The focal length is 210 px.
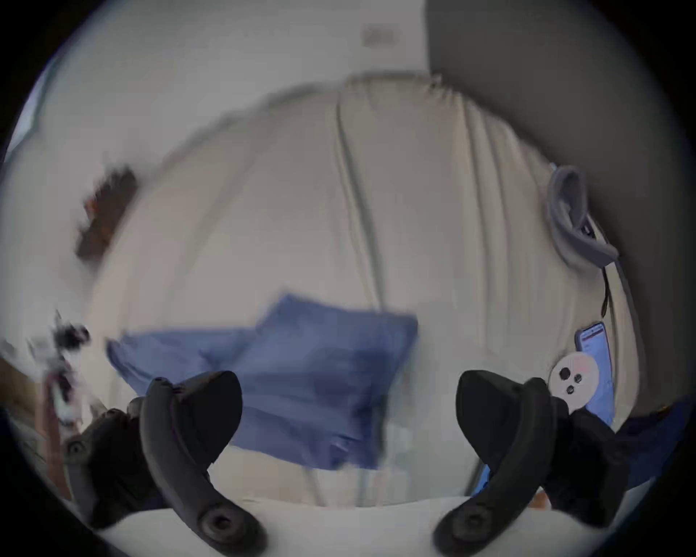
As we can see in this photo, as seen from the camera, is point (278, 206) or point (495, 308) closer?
point (495, 308)

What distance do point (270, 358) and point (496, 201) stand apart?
0.42 m

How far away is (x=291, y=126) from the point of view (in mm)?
578

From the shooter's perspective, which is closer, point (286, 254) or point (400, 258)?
point (400, 258)

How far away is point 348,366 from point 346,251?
0.15 metres

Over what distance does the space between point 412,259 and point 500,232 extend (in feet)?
0.49

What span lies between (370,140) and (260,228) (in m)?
0.33

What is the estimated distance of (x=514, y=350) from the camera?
0.586 feet

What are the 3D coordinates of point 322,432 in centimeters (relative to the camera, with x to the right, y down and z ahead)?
(-2.8, 16.7, 18.4)

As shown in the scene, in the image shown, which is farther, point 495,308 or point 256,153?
point 256,153

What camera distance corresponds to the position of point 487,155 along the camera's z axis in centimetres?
33.1

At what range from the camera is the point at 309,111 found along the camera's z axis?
63.7cm

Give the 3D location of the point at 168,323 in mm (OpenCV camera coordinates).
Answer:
(-356, 88, 302)

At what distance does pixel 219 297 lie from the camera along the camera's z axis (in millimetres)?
299

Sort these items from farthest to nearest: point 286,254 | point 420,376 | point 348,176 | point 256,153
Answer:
point 256,153 → point 348,176 → point 286,254 → point 420,376

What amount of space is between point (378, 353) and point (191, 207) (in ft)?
2.10

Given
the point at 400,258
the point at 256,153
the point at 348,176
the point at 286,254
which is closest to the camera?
the point at 400,258

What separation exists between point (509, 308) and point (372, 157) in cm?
36.6

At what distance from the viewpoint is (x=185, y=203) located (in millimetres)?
511

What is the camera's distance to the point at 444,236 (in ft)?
0.86

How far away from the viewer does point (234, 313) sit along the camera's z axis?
0.28 meters

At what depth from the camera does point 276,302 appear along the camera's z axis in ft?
0.89

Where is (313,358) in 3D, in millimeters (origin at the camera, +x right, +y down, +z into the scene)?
(-40, 92, 227)
